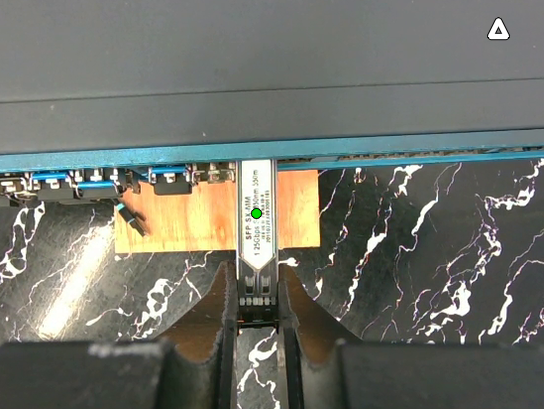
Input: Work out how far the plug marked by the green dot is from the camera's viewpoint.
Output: 0.125 m
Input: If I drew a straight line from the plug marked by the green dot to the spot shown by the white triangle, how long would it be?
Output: 0.096 m
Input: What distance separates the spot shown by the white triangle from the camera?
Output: 0.125 m
